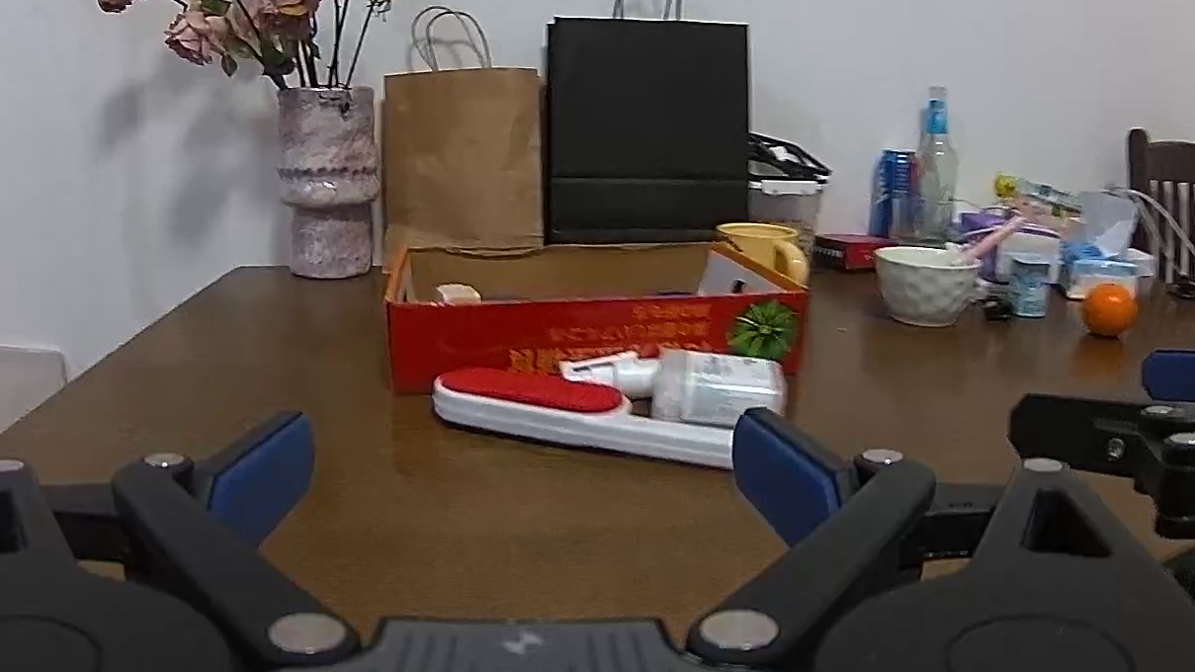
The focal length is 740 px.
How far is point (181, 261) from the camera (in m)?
1.02
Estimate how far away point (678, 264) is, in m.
0.78
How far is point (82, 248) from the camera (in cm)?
101.0
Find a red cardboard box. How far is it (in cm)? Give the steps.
Position in the image: (549, 306)
Endpoints: (387, 322), (807, 301)
Apparent size = sqrt((807 - 387)**2 + (322 - 301)**2) = 421 px
Real size ~ 32.6 cm
Distance from the camera = focal length * real size / apparent size = 740 * 32.6 / 421 = 57.3 cm
